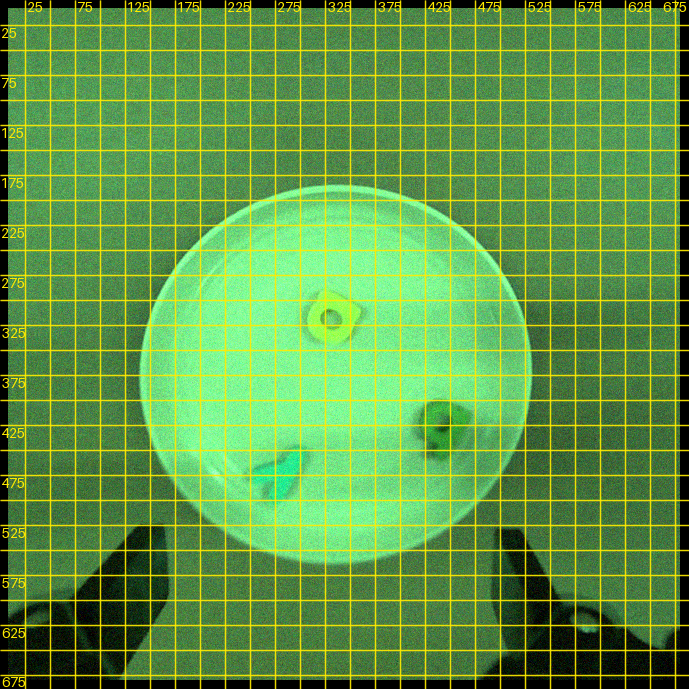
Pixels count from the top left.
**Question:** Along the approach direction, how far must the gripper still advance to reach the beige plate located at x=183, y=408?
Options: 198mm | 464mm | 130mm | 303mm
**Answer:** 130mm

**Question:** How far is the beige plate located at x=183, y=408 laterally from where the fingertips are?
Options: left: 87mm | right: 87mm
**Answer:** left: 87mm

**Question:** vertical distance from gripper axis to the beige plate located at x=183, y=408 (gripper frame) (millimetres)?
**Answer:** up: 8mm

